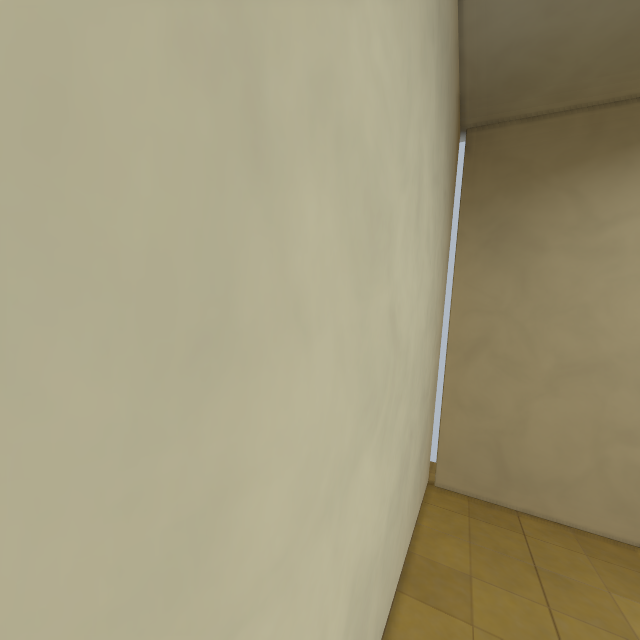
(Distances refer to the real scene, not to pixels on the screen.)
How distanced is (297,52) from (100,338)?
35.1 cm

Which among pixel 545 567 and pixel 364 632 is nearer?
pixel 364 632

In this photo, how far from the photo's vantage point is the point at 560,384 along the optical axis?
2114 mm

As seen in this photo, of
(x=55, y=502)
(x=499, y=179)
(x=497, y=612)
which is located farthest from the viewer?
(x=499, y=179)

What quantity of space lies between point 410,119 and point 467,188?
2.019 metres

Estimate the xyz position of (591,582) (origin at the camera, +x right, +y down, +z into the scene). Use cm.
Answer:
(135.4, 131.0, 150.7)

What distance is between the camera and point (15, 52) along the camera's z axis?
0.133 m

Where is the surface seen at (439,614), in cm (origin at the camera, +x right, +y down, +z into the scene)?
(48.1, 118.5, 121.5)

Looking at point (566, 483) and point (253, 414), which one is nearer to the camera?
point (253, 414)

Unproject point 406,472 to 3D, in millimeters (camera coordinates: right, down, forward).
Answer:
(376, 663, 1313)

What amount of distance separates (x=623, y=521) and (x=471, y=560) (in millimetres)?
1178

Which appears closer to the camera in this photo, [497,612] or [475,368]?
[497,612]

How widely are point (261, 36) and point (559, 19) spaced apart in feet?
8.053

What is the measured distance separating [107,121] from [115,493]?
0.218 meters

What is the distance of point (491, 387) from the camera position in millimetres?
2290

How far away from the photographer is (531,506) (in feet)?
6.914

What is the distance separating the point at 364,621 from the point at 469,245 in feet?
8.014

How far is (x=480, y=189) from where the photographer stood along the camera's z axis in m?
2.480

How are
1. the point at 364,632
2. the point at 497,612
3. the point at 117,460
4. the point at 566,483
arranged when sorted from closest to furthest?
the point at 117,460, the point at 364,632, the point at 497,612, the point at 566,483

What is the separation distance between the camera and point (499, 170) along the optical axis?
7.988ft

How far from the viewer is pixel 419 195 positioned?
1066 mm

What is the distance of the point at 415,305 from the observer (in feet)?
3.861

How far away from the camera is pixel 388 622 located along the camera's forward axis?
1.152 m
